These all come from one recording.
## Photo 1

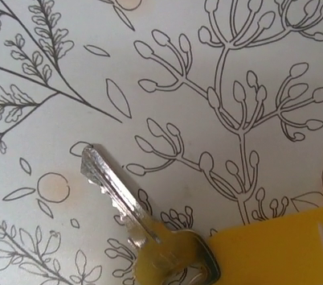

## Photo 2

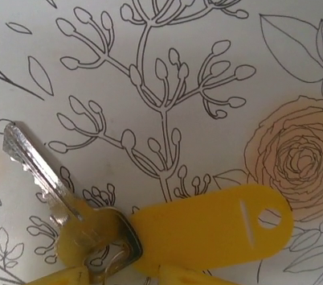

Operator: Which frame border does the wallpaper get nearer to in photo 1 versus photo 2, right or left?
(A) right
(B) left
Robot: (A) right
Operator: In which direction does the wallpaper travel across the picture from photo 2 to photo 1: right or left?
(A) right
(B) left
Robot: (A) right
